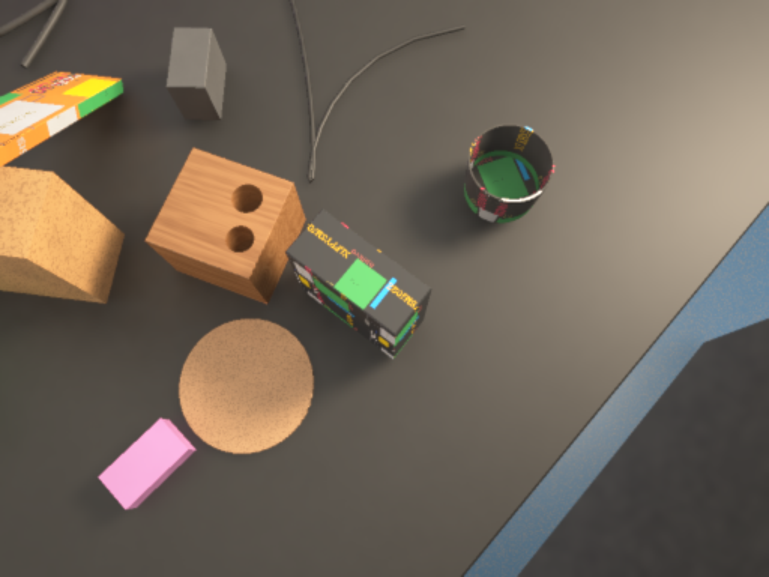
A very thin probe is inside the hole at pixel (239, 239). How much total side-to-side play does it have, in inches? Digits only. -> 0.7
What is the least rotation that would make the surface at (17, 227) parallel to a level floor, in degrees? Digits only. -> 0
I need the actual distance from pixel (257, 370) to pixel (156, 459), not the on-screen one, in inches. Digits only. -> 3.3
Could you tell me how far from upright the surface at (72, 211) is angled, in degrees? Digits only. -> 0
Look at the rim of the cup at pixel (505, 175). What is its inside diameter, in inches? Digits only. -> 2.2
